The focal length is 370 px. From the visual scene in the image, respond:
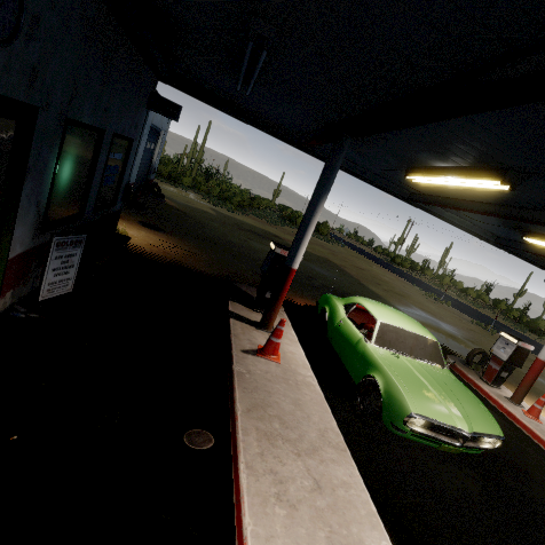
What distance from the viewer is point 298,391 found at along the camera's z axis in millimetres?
5387

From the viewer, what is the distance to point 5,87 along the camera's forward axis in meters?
3.67

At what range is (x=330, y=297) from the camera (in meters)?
8.57

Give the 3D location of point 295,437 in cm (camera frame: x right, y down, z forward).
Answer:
(29, 201, 425)

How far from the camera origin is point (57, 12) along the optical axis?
4.16 m

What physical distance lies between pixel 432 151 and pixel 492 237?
7499mm

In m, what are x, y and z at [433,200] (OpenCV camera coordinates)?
(4.30, -1.87, 9.60)

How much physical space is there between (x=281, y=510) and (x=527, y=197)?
6088mm

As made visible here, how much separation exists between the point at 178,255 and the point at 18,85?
719cm

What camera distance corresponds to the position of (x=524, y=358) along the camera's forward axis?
31.0 feet

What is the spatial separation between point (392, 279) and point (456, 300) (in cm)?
1096

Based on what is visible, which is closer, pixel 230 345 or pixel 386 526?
pixel 386 526

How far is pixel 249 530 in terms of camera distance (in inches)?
112

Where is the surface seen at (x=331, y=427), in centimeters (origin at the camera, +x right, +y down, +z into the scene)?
(81, 211, 474)

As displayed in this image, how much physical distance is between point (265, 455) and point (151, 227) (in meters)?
11.0

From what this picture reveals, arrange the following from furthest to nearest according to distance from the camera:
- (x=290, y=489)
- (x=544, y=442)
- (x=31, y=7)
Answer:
1. (x=544, y=442)
2. (x=31, y=7)
3. (x=290, y=489)

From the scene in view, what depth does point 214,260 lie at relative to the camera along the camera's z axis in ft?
39.6

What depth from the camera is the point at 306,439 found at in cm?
429

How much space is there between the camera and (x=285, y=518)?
3.07 m

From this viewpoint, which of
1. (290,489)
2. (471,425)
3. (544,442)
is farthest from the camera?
(544,442)

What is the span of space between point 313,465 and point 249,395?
4.23 ft

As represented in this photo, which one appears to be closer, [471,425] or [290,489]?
[290,489]

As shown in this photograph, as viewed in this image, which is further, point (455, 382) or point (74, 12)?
point (455, 382)
